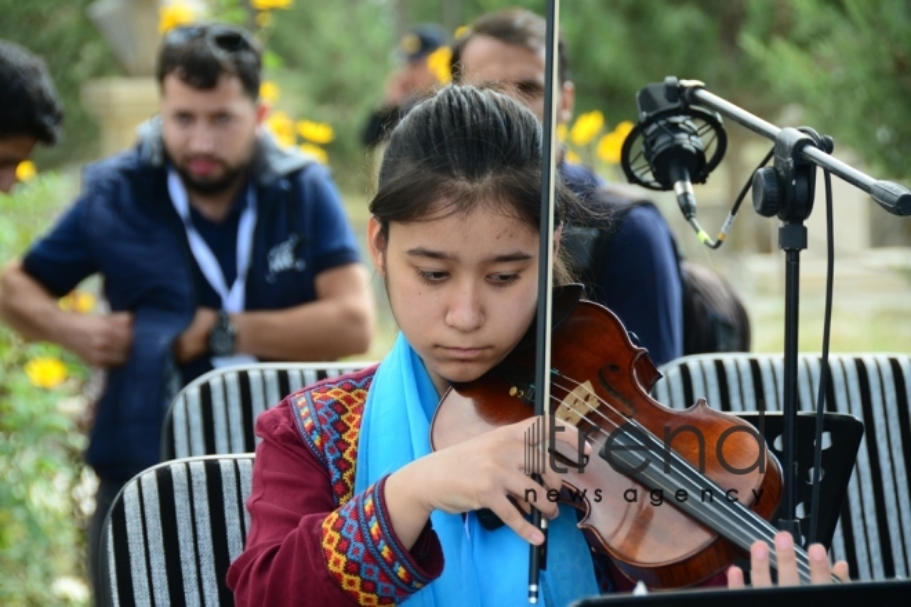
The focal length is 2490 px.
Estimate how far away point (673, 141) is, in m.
3.809
